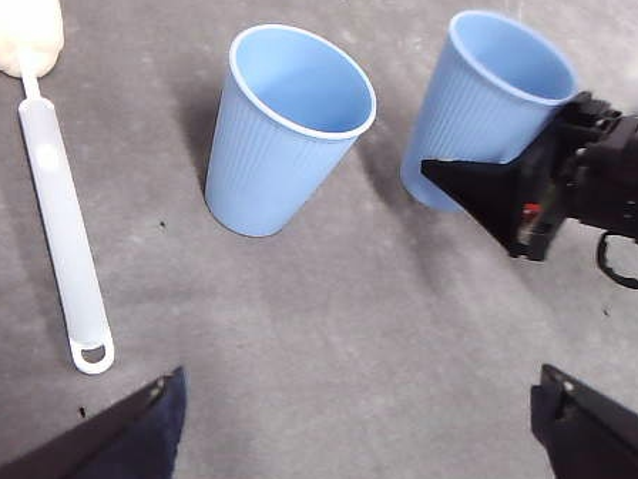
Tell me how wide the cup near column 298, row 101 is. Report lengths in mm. 76 millimetres
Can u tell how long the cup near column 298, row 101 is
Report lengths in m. 0.119 metres
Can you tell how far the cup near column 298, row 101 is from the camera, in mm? 397 millimetres
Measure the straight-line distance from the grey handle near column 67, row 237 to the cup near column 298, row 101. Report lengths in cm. 15.5 centimetres
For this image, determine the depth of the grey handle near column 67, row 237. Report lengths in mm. 332 millimetres
